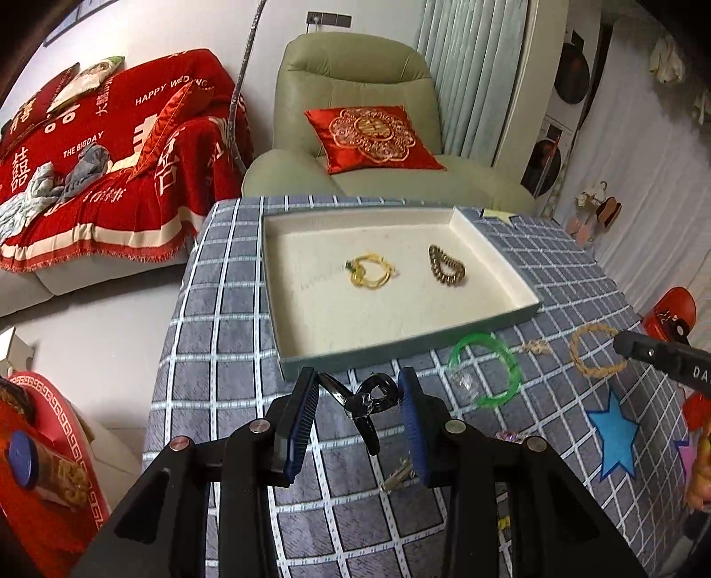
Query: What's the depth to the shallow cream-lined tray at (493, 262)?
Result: 34.1 cm
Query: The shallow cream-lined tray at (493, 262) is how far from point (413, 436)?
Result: 32.5 cm
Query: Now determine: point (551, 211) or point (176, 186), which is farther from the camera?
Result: point (551, 211)
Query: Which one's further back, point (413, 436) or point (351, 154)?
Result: point (351, 154)
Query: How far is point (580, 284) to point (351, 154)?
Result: 72.9 cm
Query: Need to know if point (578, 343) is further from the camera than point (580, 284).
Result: no
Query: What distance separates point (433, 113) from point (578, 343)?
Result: 126.1 cm
